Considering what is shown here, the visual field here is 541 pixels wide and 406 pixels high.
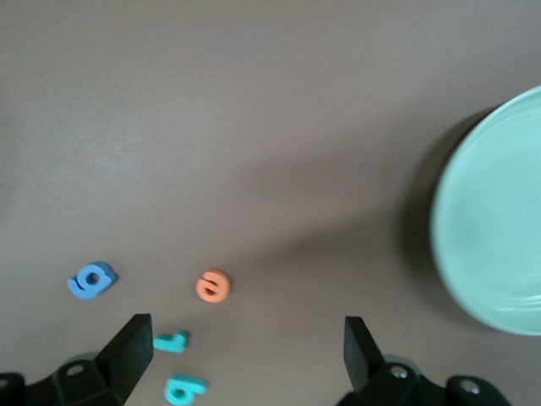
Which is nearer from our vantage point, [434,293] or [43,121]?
[43,121]

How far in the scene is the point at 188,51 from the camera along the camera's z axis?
244 millimetres

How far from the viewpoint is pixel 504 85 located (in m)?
0.254

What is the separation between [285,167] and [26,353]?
0.273 m

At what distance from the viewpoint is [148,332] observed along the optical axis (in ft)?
0.480

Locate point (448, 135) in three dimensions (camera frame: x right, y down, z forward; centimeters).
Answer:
(14.0, -5.5, 26.0)

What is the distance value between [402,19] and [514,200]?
0.170 meters

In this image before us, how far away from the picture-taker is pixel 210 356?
0.942ft

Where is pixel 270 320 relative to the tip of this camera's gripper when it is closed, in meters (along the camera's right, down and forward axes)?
(0.009, 0.041, 0.119)

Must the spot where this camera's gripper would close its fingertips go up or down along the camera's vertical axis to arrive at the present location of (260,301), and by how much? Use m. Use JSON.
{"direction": "down", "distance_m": 0.023}

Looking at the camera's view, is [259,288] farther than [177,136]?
Yes

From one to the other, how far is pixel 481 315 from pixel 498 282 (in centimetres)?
3.3

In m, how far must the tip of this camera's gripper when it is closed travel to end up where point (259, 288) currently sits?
0.114

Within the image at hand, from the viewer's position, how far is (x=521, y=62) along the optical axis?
0.252 meters

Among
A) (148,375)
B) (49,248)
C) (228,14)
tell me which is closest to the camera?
(228,14)

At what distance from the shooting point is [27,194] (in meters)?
0.258

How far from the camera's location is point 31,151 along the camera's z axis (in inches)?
9.93

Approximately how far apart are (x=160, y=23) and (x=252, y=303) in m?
0.232

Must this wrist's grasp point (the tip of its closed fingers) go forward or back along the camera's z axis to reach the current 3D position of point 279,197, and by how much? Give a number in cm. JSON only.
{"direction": "forward", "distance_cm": 10.1}

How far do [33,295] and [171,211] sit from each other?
0.453 ft

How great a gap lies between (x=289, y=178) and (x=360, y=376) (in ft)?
0.548

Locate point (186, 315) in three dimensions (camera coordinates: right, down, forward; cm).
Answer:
(-7.4, 9.6, 28.0)

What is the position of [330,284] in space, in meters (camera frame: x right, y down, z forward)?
(0.049, 0.068, 0.279)

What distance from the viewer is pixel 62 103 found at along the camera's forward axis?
247 millimetres

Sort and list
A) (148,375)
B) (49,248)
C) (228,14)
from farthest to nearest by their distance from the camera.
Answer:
(148,375) → (49,248) → (228,14)

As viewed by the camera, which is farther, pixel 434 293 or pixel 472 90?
pixel 434 293

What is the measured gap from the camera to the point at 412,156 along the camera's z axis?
0.858ft
